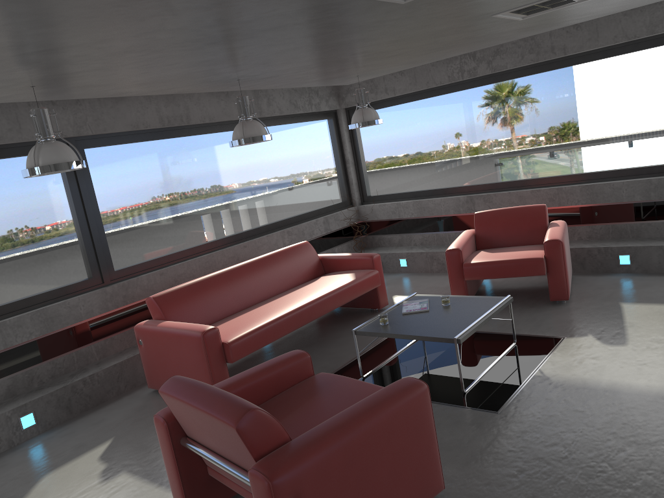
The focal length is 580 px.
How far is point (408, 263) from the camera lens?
812 cm

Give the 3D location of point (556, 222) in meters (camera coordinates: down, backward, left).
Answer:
(-0.29, -6.34, -2.47)

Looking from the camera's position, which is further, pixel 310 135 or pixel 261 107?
pixel 310 135

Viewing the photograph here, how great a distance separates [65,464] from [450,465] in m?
2.83

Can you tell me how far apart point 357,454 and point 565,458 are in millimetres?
1346

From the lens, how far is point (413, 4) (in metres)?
3.34

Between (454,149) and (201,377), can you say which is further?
(454,149)

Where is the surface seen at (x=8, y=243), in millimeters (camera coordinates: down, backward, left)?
(-50, -5167, 2910)

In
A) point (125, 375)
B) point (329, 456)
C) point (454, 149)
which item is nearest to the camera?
point (329, 456)

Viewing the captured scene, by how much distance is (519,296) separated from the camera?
6.22 m

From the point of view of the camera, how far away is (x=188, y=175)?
669 cm

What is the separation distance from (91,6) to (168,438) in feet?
7.06

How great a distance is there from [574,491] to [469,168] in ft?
17.9

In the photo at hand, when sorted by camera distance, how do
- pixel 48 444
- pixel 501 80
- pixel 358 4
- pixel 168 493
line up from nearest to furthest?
pixel 358 4
pixel 168 493
pixel 48 444
pixel 501 80

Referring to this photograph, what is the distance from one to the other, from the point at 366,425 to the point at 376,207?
6.21m

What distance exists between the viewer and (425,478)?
9.63 ft

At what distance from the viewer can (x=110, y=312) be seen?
5744 millimetres

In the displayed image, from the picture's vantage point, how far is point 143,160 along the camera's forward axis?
6.24 metres

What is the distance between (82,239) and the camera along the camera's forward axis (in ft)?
18.5

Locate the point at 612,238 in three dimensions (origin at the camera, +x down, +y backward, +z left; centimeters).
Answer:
(-12, -672, -328)

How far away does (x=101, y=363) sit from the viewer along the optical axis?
552cm

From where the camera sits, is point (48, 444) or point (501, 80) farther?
point (501, 80)

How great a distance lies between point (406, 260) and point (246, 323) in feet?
11.5
